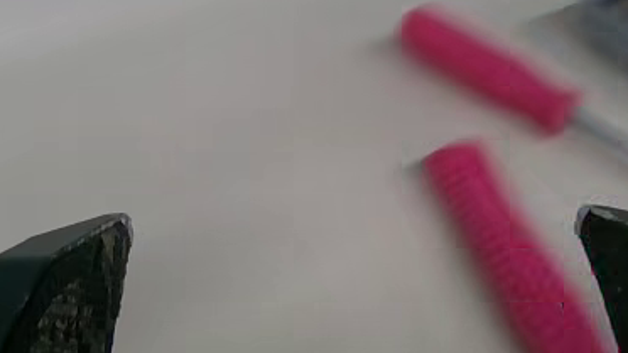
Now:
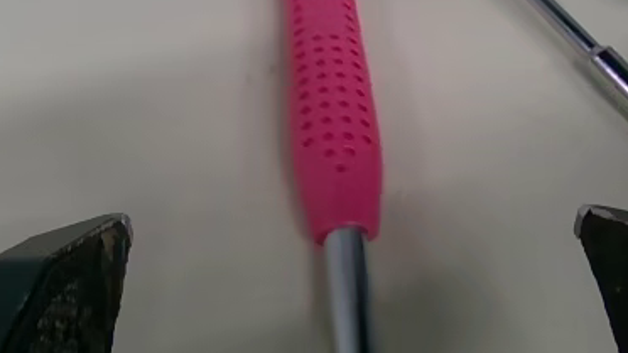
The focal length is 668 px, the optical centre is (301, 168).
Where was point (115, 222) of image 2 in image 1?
on the gripper
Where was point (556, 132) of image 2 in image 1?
out of view
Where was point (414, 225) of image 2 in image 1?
out of view
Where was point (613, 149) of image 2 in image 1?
out of view
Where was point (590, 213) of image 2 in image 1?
on the gripper
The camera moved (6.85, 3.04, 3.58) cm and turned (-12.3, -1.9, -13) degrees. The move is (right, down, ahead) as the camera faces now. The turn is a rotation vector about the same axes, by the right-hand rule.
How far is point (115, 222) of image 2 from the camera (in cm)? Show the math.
Same point in image 1: it moves with the camera, so can't triangulate
Estimated depth ≈ 9.9 cm
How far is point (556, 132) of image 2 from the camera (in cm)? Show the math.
Same point in image 1: out of view, so can't triangulate
Estimated depth ≈ 17.6 cm
